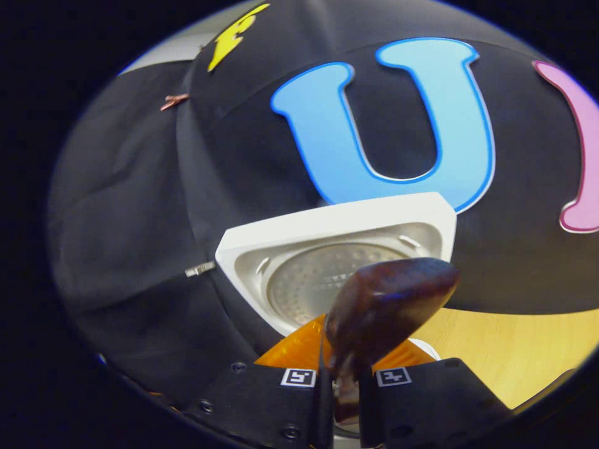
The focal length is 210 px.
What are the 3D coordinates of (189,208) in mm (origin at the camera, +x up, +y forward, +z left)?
(47, 459, 286)

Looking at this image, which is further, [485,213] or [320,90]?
[320,90]

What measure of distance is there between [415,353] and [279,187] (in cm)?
32.5

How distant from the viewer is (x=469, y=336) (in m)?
0.26

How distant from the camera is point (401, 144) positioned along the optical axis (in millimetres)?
206

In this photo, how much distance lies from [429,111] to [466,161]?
0.08 m

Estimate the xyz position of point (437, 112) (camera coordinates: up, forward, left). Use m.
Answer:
(0.148, 0.150, -0.145)

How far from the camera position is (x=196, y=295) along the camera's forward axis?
68.3 centimetres

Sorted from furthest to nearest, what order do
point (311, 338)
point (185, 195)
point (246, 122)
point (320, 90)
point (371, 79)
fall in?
1. point (185, 195)
2. point (246, 122)
3. point (320, 90)
4. point (371, 79)
5. point (311, 338)

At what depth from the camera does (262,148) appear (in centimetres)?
31.4

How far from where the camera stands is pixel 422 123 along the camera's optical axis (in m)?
0.17

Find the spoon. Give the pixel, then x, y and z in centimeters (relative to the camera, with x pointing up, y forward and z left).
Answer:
(387, 305), at (-2.6, 4.8, -2.4)

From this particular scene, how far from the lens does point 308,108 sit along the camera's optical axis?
24.3 cm

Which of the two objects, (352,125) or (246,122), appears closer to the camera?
(352,125)

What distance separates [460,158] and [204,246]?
0.57m

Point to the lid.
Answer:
(311, 249)

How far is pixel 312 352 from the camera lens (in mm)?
83

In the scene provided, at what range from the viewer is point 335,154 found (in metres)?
0.27

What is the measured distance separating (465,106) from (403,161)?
0.391 feet
